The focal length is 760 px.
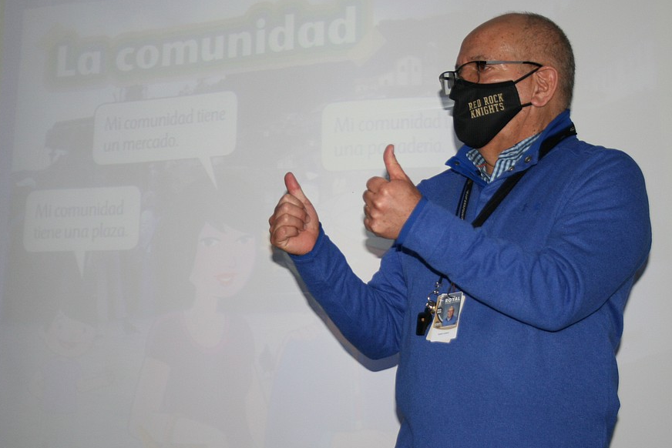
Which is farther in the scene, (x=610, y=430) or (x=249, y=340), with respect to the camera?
(x=249, y=340)

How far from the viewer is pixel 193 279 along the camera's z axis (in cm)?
264

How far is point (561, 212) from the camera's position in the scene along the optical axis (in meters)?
1.43

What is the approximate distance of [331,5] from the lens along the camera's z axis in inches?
105

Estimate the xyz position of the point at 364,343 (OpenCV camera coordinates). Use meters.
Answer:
(0.06, 0.27, 1.74)

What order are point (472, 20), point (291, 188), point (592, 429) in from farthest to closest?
point (472, 20)
point (291, 188)
point (592, 429)

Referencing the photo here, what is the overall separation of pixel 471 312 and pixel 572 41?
4.41 ft

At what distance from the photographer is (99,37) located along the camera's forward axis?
2.87 metres

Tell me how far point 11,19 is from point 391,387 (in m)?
2.02

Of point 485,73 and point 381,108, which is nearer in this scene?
point 485,73

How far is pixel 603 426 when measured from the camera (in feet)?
4.60

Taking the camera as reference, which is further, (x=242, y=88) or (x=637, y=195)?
(x=242, y=88)

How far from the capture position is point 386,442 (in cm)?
243

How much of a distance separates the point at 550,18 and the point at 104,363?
1924mm

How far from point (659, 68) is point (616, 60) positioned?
0.42ft

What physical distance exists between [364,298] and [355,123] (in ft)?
3.31

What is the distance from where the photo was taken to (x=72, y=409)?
270cm

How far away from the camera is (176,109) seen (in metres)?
2.74

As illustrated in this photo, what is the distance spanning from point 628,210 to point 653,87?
1126 mm

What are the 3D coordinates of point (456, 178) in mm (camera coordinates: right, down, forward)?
(289, -110, 1820)

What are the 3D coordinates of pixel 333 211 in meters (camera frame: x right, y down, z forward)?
(-0.01, -0.04, 2.56)

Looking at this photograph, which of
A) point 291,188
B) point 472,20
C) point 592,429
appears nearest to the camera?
point 592,429

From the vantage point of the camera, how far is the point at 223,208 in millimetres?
2662
